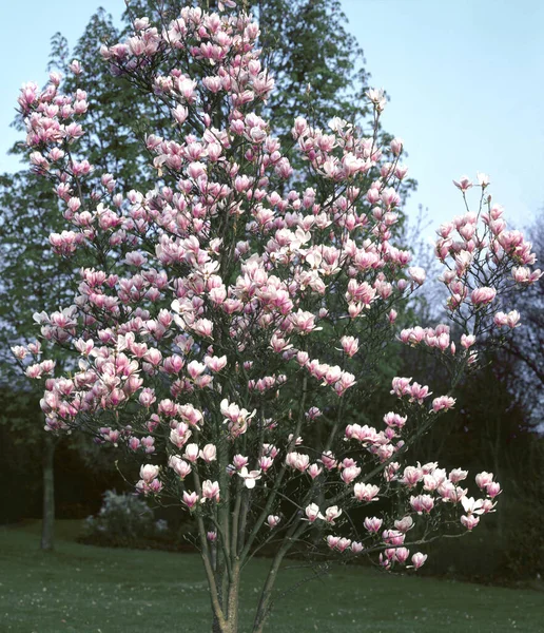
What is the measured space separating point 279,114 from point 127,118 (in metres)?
3.22

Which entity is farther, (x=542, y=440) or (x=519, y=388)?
(x=519, y=388)

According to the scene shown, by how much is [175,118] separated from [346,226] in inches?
50.4

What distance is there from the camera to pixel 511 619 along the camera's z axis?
515 inches

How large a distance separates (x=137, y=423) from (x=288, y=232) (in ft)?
4.67

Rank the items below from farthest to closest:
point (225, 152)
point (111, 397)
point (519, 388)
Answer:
point (519, 388)
point (225, 152)
point (111, 397)

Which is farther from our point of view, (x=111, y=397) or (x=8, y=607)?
(x=8, y=607)

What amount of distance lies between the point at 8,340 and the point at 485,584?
1182 cm

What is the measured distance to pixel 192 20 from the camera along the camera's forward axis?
535cm

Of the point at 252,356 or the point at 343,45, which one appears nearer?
the point at 252,356

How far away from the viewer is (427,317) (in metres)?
24.4

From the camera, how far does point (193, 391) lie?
4734 millimetres

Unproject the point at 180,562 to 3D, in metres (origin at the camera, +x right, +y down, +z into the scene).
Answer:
(-2.28, 6.14, 20.28)

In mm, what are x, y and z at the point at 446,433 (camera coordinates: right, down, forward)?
(4726, 3155, 22016)

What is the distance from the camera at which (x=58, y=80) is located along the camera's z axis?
559 centimetres

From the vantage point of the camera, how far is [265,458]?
15.5ft

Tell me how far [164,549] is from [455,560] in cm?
874

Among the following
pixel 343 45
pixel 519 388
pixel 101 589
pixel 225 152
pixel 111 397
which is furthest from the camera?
pixel 519 388

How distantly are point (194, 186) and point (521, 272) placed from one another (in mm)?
2007

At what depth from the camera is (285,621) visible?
12578mm

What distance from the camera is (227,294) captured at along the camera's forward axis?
4.45 meters

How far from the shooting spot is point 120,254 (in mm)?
5754

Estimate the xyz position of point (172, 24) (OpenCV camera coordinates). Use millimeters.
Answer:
(-655, -1916, 5344)
